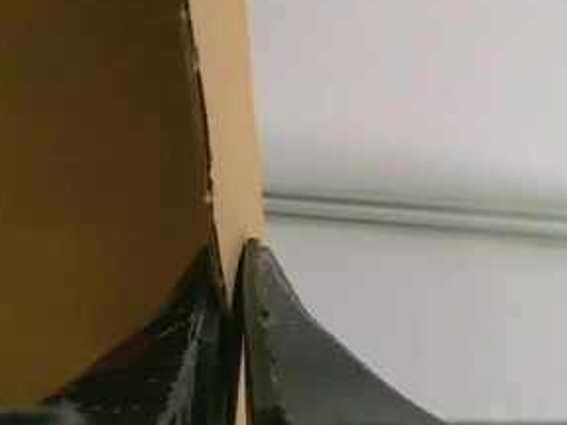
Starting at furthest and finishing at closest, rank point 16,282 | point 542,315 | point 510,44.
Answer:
1. point 542,315
2. point 510,44
3. point 16,282

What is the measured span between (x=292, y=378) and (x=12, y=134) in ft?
0.432

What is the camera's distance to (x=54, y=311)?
22.6cm

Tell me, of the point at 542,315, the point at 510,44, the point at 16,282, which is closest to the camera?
the point at 16,282

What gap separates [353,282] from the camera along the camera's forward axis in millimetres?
788

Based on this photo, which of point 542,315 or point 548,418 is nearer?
point 548,418

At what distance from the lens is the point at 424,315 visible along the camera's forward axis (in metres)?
0.759

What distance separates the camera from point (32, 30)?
17.3 centimetres

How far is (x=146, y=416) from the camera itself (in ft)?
0.237

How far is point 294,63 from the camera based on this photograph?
725 mm

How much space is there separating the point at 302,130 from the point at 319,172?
2.45 inches

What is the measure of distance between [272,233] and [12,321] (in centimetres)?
61.1

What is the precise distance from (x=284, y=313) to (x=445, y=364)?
647 millimetres

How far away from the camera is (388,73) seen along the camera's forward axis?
716 mm

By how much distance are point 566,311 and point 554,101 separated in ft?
0.660

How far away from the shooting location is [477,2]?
643mm

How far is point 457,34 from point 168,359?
0.628 m

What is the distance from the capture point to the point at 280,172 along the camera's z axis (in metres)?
0.843

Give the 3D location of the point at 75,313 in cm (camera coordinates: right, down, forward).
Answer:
(-6.0, 2.9, 22.5)

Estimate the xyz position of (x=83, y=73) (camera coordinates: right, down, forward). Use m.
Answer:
(-0.047, -0.033, 0.178)

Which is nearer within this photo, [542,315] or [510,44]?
[510,44]

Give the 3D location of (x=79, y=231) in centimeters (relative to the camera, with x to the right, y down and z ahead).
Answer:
(-5.5, 0.5, 20.6)
